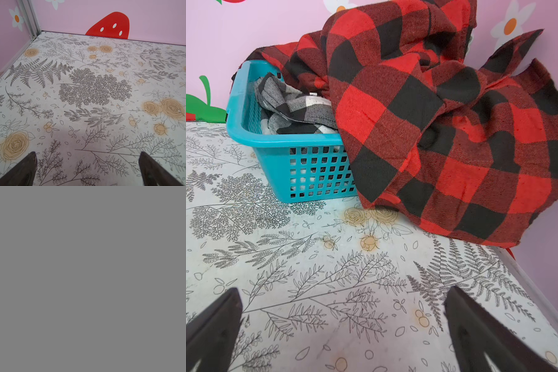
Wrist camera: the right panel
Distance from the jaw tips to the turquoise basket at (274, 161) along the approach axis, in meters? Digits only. 0.124
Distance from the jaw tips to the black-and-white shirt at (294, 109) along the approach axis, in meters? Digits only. 0.187
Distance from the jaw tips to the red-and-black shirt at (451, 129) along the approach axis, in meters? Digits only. 0.142
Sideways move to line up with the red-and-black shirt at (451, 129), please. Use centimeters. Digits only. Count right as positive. 10.9
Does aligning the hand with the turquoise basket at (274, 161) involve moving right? Nope
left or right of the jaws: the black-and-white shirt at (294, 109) left
